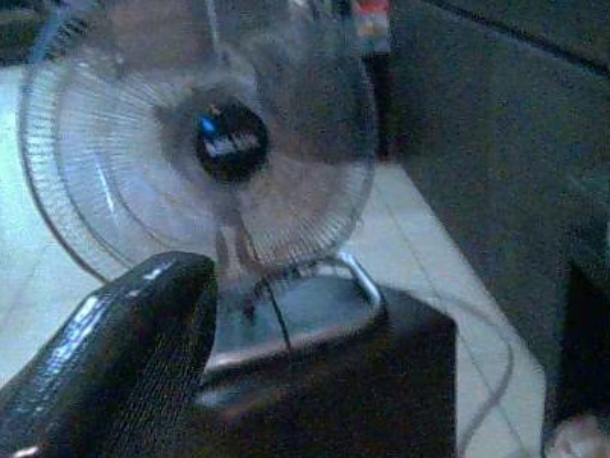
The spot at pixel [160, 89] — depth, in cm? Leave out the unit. 73.1
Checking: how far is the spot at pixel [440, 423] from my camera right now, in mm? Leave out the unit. 946
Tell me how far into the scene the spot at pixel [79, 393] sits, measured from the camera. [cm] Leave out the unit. 6.9
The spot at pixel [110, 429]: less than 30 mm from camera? no
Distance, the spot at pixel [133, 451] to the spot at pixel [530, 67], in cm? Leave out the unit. 102.7
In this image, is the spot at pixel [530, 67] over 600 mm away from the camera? yes
